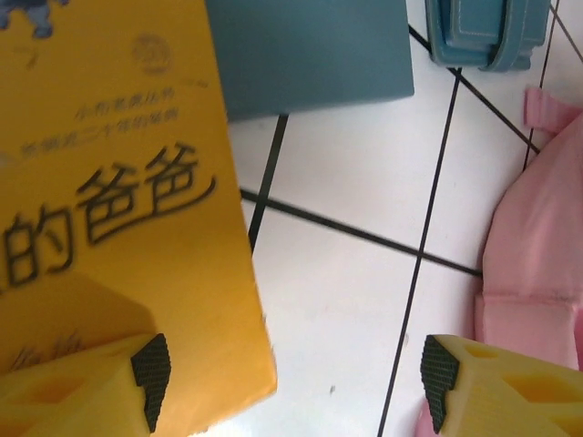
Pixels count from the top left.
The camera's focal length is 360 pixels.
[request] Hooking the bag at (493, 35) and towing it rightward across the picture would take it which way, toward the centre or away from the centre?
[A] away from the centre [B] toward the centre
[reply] [A] away from the centre
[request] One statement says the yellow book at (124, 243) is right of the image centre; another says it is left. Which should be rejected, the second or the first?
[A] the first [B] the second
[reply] [A] the first
